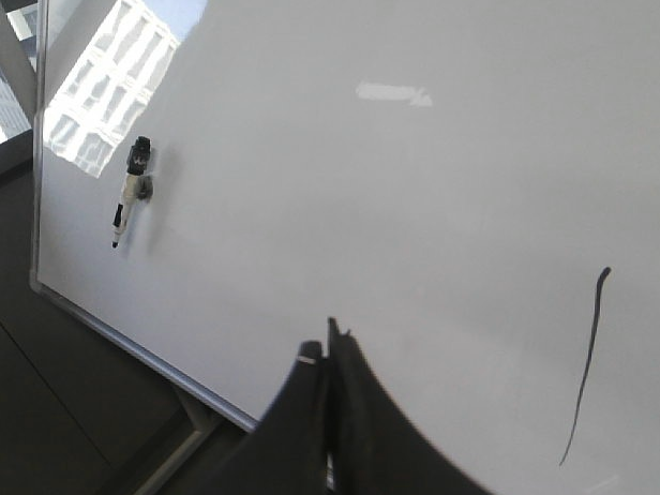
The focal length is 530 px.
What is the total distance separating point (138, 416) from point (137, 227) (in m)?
0.68

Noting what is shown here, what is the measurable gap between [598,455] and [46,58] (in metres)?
0.75

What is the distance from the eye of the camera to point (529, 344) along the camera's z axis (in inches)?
14.29

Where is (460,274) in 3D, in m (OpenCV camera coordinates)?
(0.095, 0.020, 0.388)

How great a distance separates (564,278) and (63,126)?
626 millimetres

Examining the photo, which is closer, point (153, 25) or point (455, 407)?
point (455, 407)

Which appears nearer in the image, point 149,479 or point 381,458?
point 381,458

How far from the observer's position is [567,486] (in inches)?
14.17

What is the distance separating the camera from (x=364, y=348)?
447 millimetres

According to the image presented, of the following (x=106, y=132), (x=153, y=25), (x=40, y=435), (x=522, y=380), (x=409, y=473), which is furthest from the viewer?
(x=40, y=435)

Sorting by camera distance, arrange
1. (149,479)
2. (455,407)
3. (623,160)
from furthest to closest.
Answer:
(149,479), (455,407), (623,160)

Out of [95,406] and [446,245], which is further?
[95,406]

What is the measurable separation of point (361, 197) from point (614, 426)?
0.769ft

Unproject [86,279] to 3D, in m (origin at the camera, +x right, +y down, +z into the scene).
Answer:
(-0.323, 0.042, 0.700)

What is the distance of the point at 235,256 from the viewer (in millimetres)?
527

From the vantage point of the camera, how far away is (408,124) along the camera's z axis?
39.9 cm

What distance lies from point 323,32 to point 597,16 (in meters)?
0.21

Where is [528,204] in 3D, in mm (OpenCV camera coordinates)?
(132, -29, 354)

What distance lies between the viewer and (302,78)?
0.45 m

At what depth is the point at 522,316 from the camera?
36.4cm

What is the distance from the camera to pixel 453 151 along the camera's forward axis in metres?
0.38

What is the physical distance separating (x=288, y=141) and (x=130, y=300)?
0.32m

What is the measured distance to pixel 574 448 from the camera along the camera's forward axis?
35.4cm
